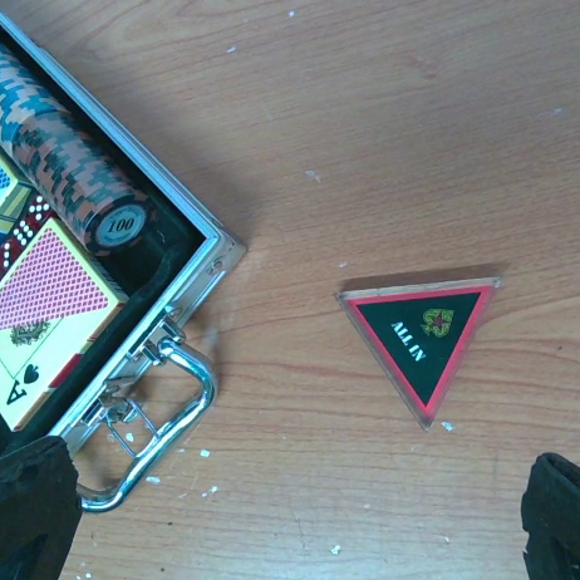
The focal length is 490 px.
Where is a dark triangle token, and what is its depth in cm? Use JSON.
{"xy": [418, 327], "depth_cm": 20.8}
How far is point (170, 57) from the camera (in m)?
0.27
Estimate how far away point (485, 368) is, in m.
0.20
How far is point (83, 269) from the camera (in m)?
0.24
